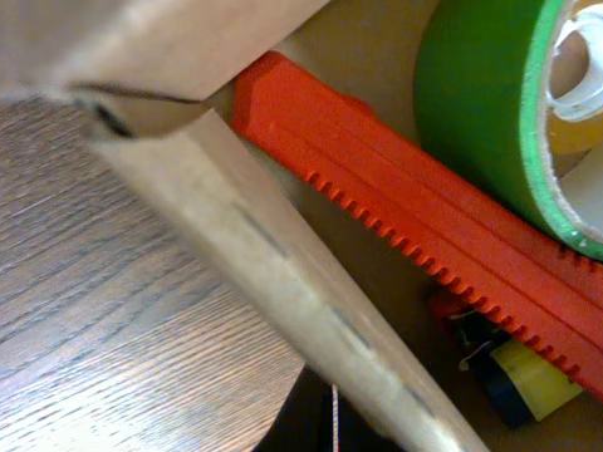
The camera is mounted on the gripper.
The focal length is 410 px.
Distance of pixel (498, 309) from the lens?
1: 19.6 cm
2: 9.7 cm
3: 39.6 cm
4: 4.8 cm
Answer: 2
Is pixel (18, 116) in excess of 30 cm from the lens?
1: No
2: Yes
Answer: 1
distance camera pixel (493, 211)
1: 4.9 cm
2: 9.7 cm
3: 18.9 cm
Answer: 2
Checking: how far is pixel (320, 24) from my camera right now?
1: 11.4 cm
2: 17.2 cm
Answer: 1
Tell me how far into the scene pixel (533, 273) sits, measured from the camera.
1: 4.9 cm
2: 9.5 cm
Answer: 2
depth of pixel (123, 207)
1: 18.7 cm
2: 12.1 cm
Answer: 2
